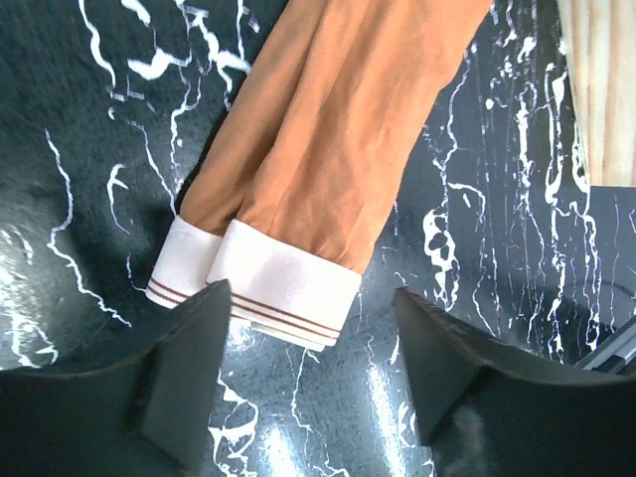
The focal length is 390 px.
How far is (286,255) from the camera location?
0.165 m

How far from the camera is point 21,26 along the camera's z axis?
0.432 feet

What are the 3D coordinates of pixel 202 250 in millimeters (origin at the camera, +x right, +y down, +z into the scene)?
(-47, 4, 155)

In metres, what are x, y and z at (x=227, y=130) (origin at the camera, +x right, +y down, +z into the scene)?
(-0.038, -0.046, 0.159)

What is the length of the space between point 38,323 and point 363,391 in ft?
0.563

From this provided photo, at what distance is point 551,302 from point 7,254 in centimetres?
36.7

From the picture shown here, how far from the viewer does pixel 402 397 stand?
0.832 ft

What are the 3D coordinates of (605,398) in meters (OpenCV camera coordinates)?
(0.034, 0.019, 0.045)

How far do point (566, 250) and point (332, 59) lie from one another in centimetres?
27.7

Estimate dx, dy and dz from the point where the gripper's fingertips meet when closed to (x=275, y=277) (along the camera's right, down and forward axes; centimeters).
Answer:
(-1.6, -0.4, 1.4)

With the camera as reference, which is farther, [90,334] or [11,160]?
[90,334]

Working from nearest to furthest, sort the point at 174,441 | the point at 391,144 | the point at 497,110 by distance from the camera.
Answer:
the point at 174,441
the point at 391,144
the point at 497,110

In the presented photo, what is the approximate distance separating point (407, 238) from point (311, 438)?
0.129m

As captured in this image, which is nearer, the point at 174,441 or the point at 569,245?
the point at 174,441

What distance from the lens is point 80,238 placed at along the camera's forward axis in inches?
5.89

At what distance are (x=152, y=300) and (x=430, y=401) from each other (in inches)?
4.43

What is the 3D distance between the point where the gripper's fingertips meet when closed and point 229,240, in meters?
0.040

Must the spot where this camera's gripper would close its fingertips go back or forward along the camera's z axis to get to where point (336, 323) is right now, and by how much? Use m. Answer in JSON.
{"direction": "forward", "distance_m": 0.026}

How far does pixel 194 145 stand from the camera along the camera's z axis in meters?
0.166

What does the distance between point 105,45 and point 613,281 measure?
0.457 meters

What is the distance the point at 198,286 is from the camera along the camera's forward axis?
0.158 meters

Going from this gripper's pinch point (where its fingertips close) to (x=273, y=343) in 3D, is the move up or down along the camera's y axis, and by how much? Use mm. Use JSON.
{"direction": "down", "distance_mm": 33}

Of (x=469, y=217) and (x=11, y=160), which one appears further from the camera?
(x=469, y=217)

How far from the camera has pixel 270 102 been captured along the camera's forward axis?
160 millimetres

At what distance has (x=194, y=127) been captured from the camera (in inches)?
6.47

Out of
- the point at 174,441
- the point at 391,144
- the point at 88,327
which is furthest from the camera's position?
the point at 391,144

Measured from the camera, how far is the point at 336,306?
0.175m
